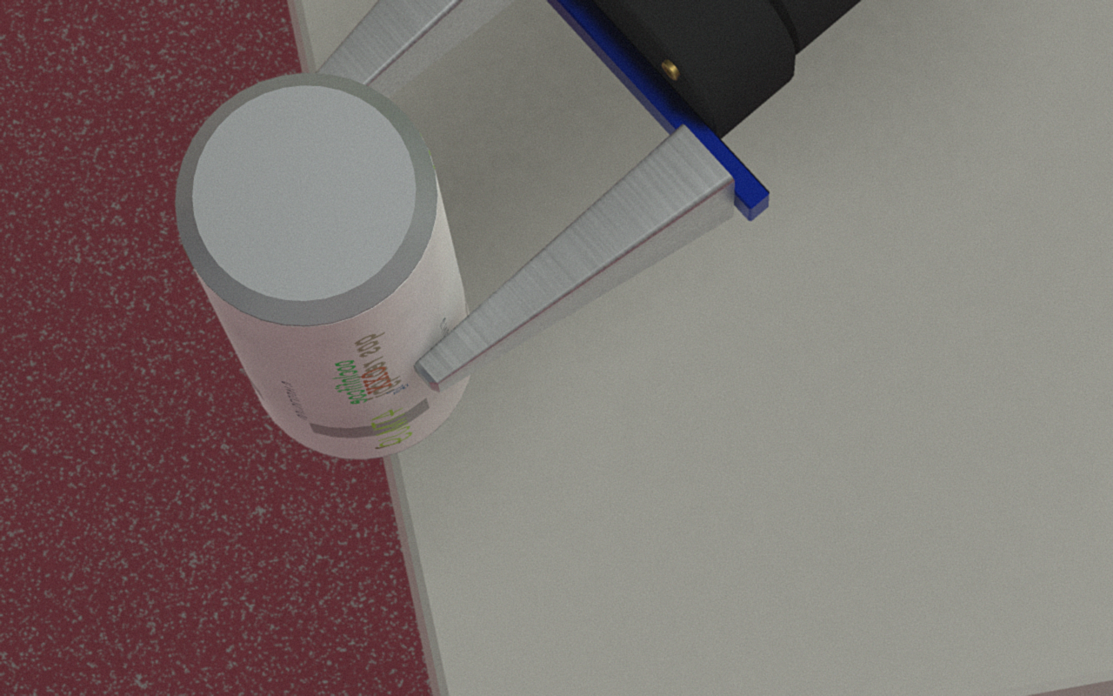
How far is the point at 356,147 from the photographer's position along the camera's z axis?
2.456ft

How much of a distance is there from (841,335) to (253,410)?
37.66 inches

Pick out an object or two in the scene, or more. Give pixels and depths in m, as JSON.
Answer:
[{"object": "can", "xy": [325, 259], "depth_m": 0.743}]

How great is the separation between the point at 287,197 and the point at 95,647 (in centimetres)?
115.2

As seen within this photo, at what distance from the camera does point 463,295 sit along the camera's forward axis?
32.96 inches

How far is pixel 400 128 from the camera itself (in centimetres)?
75.0

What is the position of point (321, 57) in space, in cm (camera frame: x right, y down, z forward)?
(-6.8, -8.3, 107.0)

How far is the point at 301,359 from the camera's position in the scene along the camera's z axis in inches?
30.42

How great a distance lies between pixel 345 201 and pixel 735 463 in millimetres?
274

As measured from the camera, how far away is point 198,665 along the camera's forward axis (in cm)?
186.5

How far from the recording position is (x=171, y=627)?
1877 millimetres

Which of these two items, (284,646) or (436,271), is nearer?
(436,271)

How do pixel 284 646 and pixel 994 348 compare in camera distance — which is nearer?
pixel 994 348

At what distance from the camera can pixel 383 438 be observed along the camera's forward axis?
848mm

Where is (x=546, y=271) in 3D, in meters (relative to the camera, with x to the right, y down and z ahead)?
(-0.002, -0.016, 0.801)

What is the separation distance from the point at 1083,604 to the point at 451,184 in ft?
0.70

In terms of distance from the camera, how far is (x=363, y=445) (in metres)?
0.85

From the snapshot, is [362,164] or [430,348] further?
[430,348]
